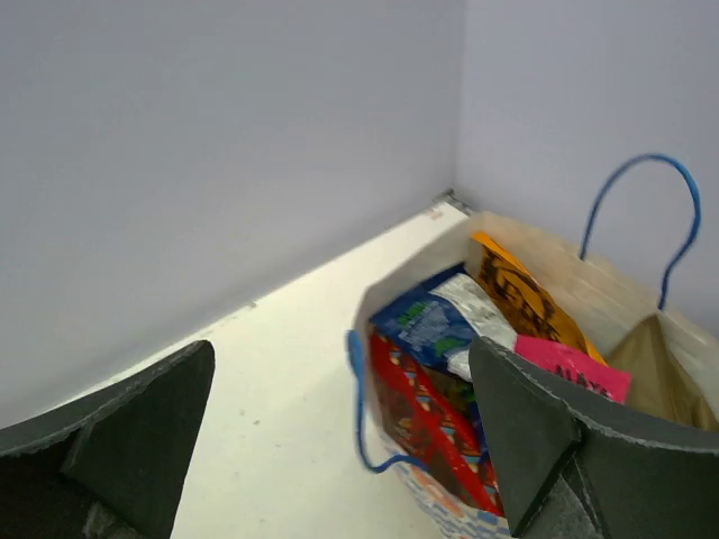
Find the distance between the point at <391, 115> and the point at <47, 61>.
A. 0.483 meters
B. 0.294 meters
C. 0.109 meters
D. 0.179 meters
A. 0.483 meters

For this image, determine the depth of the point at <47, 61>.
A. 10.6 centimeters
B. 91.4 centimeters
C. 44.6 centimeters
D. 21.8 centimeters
C. 44.6 centimeters

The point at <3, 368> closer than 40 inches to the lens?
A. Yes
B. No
A. Yes

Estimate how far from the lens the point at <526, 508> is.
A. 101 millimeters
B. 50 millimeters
A. 101 millimeters

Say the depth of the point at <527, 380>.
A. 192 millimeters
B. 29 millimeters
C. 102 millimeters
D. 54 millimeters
C. 102 millimeters

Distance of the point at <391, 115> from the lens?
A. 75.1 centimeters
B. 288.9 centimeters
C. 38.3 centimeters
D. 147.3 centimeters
A. 75.1 centimeters

